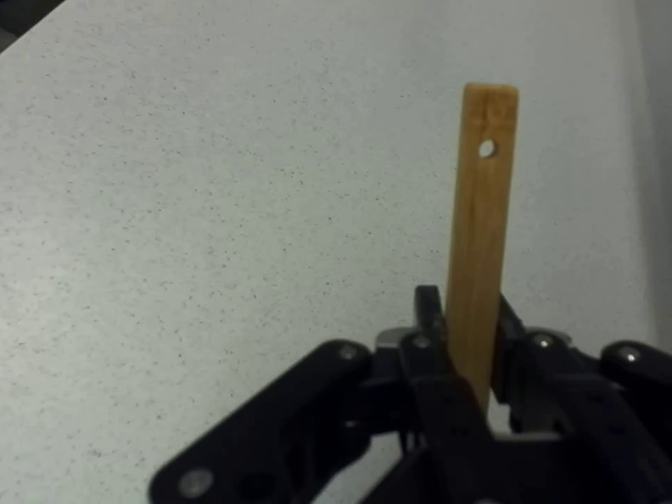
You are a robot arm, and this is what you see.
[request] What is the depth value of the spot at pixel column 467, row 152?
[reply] 128 millimeters
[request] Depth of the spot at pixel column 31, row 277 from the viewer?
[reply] 286 millimeters
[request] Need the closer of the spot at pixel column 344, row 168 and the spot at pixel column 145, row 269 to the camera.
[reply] The spot at pixel column 145, row 269
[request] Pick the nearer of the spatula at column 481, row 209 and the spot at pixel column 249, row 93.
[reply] The spatula at column 481, row 209
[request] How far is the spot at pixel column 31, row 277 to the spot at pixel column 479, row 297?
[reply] 253 millimeters
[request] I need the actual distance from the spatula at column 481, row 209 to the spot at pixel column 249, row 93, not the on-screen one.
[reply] 319 millimeters
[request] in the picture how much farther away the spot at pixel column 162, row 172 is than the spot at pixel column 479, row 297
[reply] 212 millimeters
